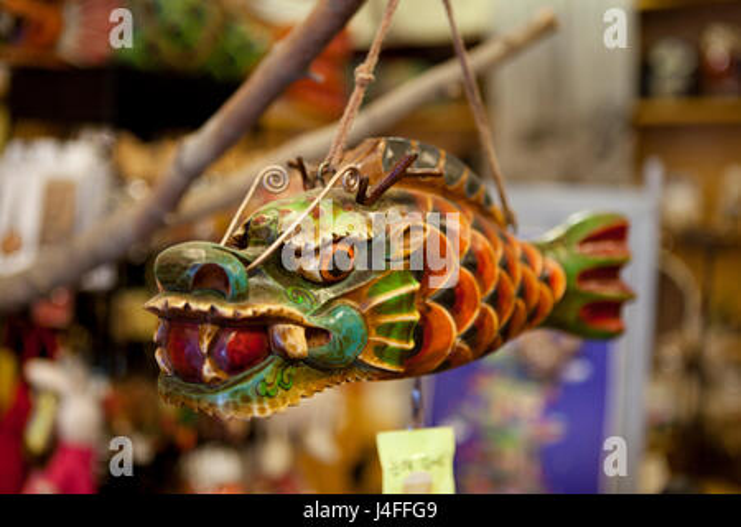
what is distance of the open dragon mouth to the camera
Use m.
0.65 m
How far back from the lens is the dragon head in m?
0.66 m
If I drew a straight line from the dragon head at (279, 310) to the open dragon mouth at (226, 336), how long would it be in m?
0.03 m
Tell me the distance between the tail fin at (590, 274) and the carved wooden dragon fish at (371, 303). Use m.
0.25 m
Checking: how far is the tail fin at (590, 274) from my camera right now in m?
0.89 m
